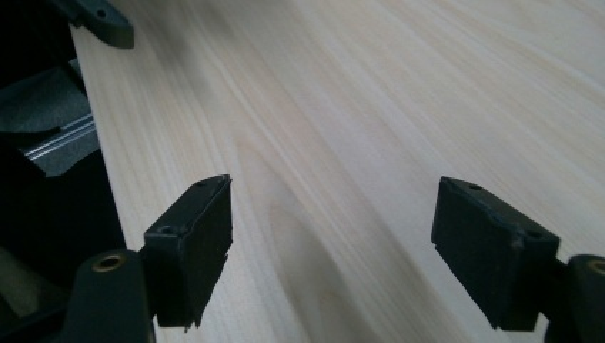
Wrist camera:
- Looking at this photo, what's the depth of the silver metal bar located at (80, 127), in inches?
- 41.4 inches.
